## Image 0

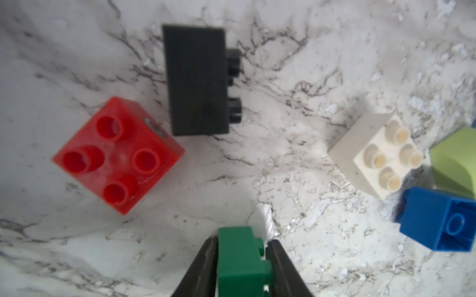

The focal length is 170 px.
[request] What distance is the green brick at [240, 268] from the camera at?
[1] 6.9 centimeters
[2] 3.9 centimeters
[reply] [1]
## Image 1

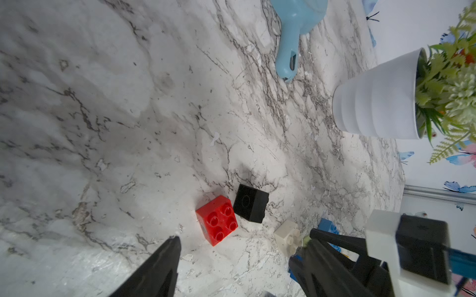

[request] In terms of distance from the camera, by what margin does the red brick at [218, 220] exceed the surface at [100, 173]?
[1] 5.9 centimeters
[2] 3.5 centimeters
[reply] [2]
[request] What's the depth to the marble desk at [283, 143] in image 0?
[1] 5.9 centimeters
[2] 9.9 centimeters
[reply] [2]
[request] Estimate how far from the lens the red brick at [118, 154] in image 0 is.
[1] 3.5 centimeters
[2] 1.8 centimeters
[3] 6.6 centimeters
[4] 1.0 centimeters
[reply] [3]
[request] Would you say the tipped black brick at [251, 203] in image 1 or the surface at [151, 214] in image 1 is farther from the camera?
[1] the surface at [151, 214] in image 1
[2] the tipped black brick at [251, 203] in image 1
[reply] [2]
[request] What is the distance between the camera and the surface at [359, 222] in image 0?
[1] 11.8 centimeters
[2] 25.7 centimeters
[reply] [1]
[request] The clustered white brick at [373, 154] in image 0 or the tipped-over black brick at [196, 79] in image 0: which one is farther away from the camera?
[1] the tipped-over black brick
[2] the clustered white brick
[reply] [2]
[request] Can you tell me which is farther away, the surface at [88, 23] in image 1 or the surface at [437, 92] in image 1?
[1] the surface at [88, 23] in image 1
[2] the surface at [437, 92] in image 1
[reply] [2]
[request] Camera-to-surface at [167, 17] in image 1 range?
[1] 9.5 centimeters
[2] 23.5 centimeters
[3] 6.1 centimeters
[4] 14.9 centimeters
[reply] [4]
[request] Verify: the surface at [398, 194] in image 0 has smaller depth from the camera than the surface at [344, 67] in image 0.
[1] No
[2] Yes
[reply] [1]
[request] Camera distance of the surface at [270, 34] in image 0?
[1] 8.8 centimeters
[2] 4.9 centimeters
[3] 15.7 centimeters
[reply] [1]
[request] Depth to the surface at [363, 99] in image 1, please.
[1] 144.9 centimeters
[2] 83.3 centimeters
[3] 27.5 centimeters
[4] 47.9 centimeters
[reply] [3]
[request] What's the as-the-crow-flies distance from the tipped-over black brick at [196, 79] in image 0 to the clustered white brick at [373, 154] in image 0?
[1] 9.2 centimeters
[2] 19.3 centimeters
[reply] [1]
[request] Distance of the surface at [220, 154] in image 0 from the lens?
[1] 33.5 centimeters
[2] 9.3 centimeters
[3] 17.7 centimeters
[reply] [2]
